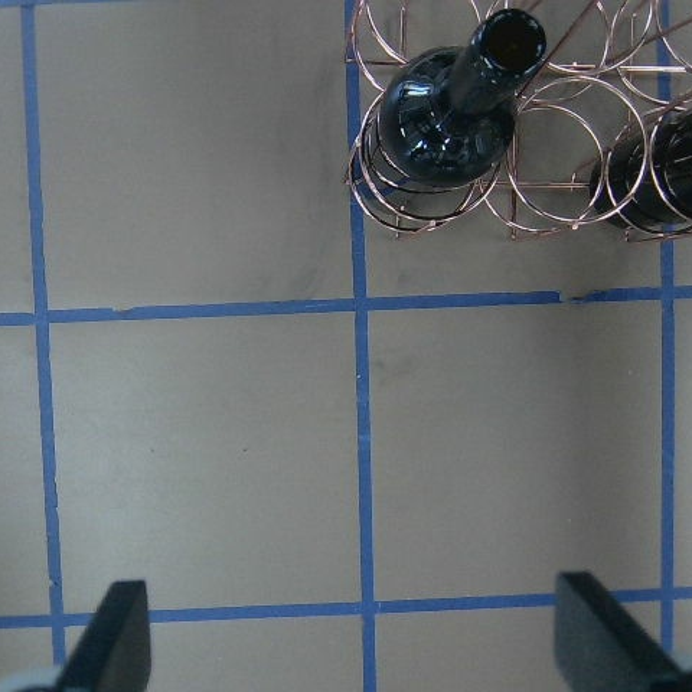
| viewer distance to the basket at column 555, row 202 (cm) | 50.8 |
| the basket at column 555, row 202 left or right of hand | right |
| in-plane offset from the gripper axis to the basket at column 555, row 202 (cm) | right by 18.4 / up by 13.5 |
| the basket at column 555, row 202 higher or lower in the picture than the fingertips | higher |
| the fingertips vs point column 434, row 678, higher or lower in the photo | higher |
